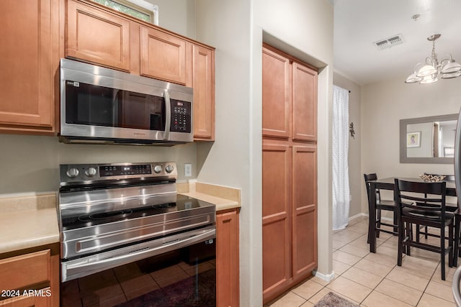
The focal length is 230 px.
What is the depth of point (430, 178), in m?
3.164
